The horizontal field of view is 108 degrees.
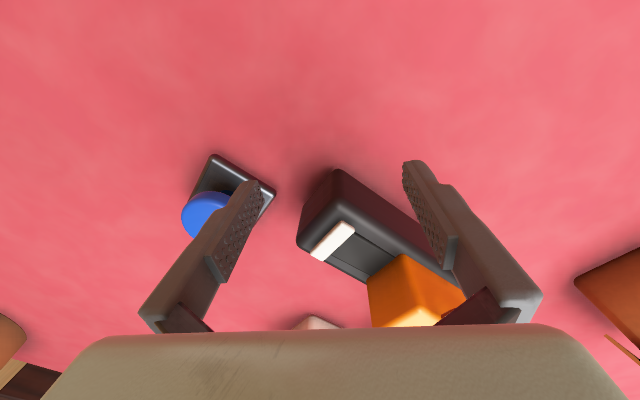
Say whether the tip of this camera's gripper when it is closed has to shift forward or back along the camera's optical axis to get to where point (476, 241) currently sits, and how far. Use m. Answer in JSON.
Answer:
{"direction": "back", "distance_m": 0.065}

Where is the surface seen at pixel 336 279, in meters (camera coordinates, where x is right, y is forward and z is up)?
(0.021, 0.294, -0.100)

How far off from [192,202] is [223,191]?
0.037m

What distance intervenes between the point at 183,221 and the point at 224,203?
4.0 centimetres

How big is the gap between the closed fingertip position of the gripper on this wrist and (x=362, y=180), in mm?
90

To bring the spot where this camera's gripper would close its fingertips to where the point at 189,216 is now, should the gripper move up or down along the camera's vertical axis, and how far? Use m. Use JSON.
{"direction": "down", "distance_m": 0.023}

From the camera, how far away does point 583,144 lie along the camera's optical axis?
0.189 meters

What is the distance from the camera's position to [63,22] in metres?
0.165

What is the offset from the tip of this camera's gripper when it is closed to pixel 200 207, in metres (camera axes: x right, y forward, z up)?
(-0.098, 0.048, -0.016)

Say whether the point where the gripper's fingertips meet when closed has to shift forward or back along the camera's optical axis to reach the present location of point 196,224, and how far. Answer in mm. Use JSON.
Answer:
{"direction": "forward", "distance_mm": 58}

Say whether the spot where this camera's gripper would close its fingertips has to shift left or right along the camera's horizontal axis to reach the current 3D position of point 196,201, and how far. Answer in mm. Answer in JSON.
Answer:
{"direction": "left", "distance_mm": 100}

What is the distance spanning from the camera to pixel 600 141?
0.187 metres

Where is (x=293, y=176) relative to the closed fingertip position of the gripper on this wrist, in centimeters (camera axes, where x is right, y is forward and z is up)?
(-3.0, 8.5, 1.2)

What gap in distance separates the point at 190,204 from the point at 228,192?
0.039 meters

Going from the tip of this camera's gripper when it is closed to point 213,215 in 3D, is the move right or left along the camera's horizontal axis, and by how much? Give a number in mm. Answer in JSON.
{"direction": "left", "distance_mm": 54}

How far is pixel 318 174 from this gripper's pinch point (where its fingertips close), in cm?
8.4

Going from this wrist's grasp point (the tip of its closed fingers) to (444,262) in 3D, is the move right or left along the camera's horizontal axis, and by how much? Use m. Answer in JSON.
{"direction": "right", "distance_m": 0.037}

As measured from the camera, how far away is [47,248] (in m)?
0.294

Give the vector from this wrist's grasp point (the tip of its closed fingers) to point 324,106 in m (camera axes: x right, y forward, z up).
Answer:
(-0.002, 0.050, 0.064)

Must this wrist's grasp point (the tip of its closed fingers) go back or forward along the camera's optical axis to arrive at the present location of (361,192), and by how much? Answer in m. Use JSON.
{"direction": "forward", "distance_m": 0.060}
